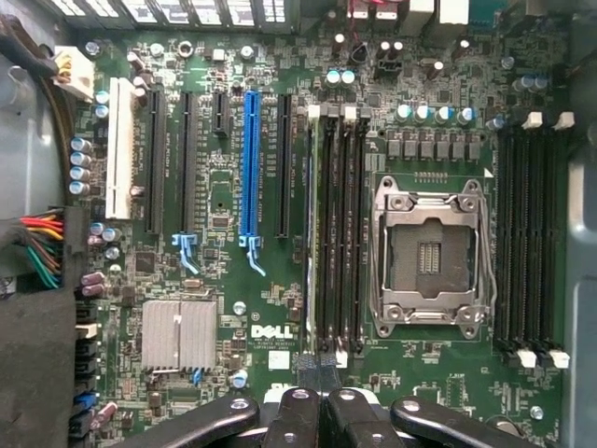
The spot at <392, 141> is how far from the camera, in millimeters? 232 millimeters
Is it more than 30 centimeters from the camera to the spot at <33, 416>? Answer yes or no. No
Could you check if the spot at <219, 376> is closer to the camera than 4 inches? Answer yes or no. No
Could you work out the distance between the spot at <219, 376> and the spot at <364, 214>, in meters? 0.139 meters
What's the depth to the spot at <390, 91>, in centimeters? 23.8 centimeters
